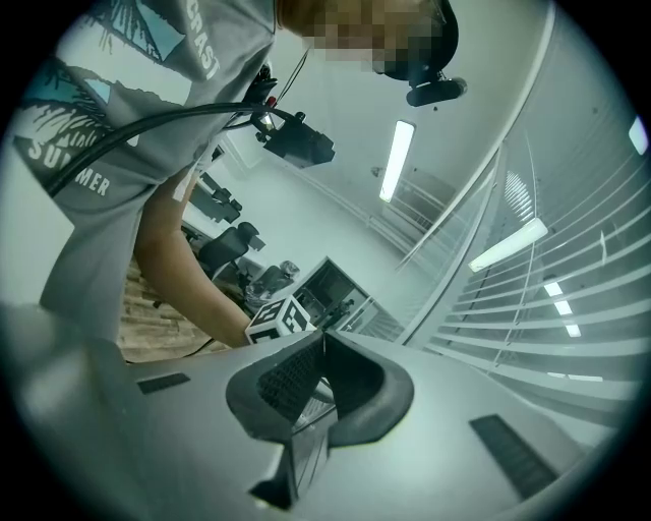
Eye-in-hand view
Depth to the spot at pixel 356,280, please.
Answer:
319 cm
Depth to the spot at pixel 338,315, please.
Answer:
304 cm
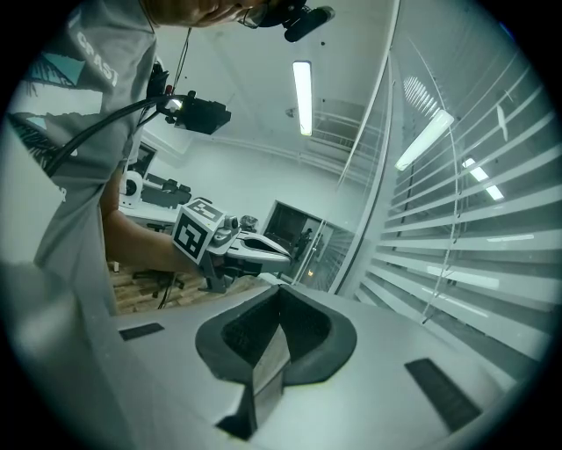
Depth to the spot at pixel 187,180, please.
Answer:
381 cm
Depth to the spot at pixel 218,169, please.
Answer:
368 cm
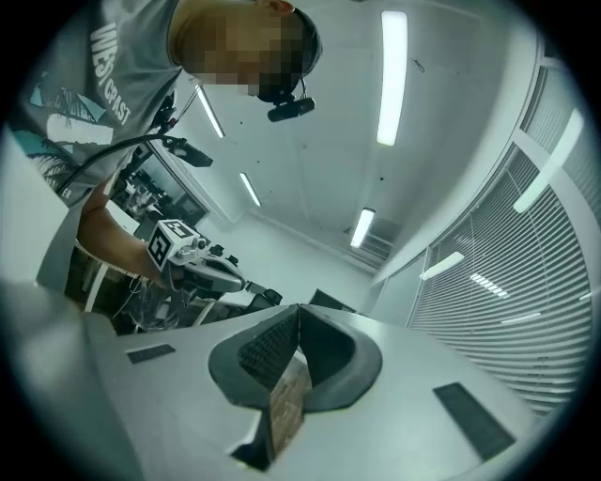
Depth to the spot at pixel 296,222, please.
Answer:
502 cm
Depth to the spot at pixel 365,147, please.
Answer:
222 cm
